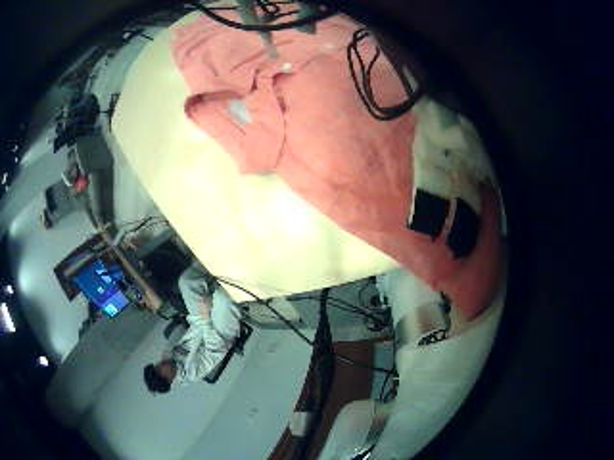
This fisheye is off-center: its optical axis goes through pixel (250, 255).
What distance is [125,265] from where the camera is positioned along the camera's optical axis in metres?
0.78

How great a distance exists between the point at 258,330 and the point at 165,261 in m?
1.64

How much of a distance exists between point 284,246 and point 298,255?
0.03 metres

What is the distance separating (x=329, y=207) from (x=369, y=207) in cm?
5.0

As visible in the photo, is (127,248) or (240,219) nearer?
(240,219)

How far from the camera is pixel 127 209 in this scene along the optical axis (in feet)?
6.87

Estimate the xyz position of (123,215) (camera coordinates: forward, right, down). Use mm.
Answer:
(2282, -2626, -815)

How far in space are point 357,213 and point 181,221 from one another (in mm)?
362

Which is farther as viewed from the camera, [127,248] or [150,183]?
[127,248]

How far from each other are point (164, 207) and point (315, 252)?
37.9 cm

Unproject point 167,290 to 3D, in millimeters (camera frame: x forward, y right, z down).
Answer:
(1722, -1108, 474)

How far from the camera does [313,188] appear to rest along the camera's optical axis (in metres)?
0.15

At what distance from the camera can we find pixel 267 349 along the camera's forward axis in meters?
1.59

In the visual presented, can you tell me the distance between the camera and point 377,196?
122mm

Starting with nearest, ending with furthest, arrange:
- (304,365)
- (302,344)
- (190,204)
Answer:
(190,204) < (304,365) < (302,344)

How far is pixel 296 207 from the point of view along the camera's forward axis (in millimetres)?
200

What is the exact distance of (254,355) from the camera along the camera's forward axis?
160.7 cm

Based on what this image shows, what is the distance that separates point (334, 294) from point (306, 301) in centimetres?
11.4

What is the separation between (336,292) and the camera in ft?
1.47

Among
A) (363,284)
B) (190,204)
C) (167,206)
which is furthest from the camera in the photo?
(363,284)

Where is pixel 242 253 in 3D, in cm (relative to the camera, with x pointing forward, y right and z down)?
(30.5, -1.8, -0.2)

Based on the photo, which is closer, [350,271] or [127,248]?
[350,271]

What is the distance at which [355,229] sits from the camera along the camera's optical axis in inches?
6.07
